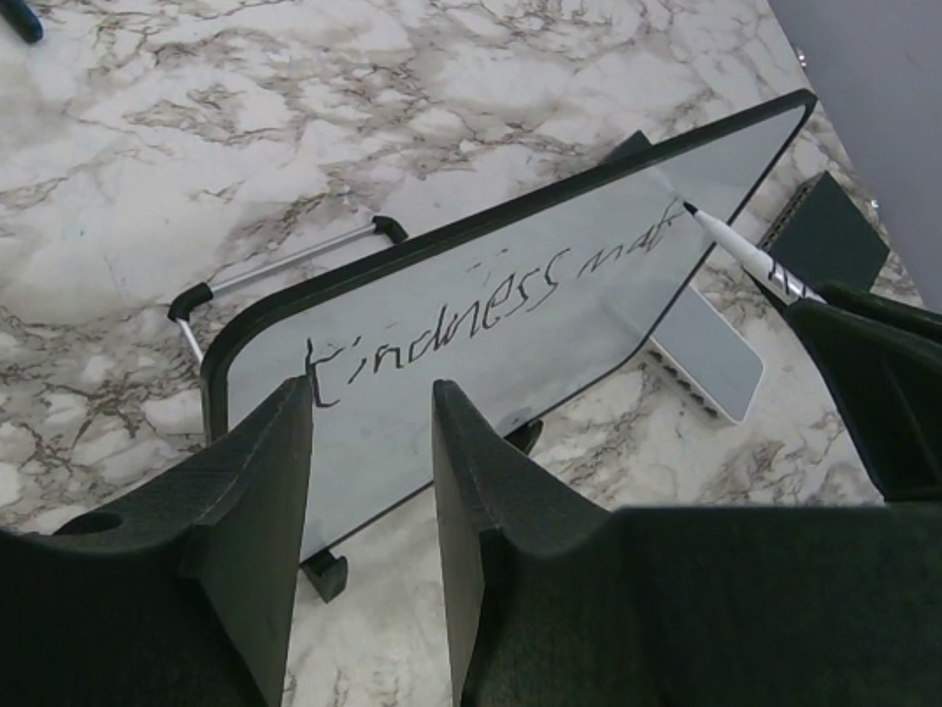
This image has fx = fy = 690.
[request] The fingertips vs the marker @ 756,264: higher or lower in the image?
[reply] lower
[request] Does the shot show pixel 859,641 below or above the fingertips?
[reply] below
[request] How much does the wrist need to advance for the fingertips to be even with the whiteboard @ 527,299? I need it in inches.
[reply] 4 inches
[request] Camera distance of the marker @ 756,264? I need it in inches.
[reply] 11 inches
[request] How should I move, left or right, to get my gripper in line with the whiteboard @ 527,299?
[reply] right
